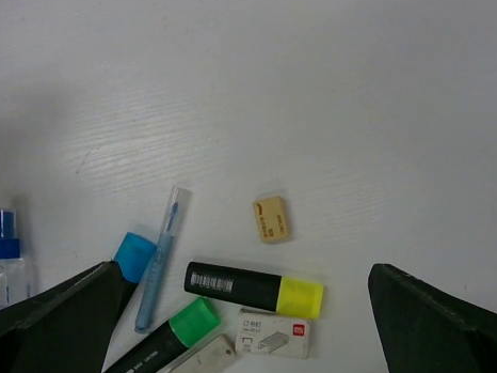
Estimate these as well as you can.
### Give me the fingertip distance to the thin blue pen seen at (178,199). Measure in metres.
0.195 m

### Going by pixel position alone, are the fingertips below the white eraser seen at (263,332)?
no

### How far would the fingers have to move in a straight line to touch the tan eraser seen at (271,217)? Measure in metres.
0.170 m

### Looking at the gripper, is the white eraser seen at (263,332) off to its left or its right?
right

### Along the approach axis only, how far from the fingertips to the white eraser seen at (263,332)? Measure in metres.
0.055 m

